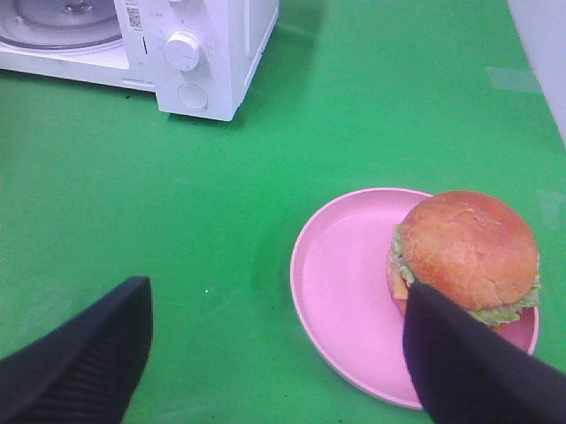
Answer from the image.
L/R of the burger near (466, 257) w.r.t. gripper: Right.
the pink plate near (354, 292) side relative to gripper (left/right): Right.
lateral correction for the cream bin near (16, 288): Can't see any cream bin.
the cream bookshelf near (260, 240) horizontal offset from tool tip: Not in the image.
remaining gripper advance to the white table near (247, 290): Can't see any white table.
